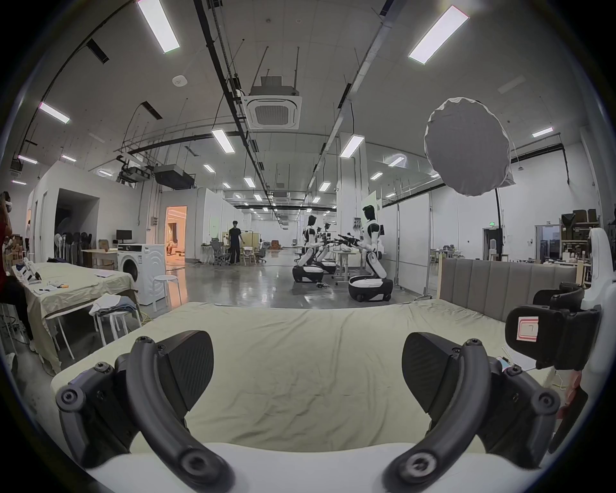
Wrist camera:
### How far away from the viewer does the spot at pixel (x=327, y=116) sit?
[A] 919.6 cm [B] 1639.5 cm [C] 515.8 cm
[C]

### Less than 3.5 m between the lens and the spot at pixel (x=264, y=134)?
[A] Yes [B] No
[B]

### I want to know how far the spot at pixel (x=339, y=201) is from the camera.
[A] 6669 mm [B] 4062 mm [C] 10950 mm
[A]

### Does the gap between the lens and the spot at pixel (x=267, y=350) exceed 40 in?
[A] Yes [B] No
[B]

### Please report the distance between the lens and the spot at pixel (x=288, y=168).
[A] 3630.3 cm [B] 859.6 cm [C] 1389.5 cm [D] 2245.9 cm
[B]

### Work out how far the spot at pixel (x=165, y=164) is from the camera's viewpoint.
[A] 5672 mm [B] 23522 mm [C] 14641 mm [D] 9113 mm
[A]

